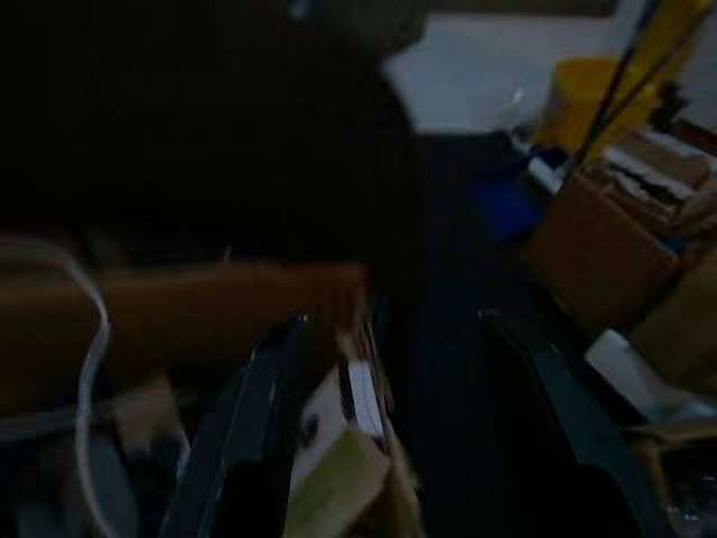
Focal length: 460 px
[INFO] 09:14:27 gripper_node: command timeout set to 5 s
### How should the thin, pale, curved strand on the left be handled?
It should be grasped gently and lifted slowly so that it does not snag on nearby items.

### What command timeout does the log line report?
5 s

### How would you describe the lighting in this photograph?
Very dark and underexposed.

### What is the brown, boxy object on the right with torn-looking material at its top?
It appears to be a cardboard box.

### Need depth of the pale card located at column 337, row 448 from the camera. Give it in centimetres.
about 29.5 centimeters

